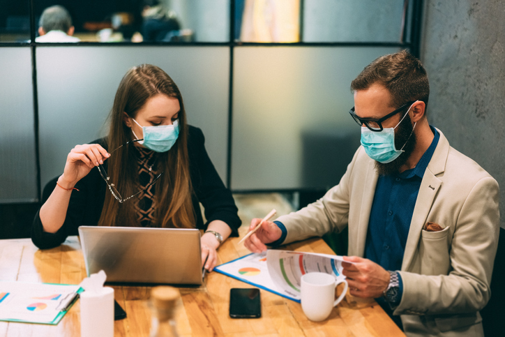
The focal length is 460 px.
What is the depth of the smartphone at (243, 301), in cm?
125.6
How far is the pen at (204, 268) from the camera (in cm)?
144.5
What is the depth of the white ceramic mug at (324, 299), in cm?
118.1
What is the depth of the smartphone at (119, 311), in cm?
118.0
